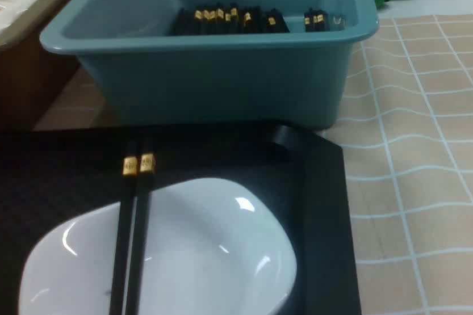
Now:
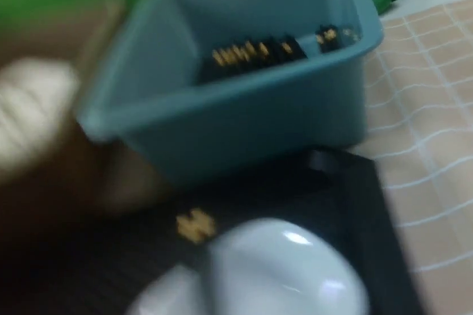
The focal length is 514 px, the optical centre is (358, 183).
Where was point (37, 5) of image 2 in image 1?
out of view
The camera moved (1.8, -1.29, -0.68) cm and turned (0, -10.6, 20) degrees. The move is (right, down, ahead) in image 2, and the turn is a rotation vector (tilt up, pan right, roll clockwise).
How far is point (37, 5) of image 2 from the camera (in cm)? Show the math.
Same point in image 1: out of view, so can't triangulate
Estimated depth ≈ 61.3 cm
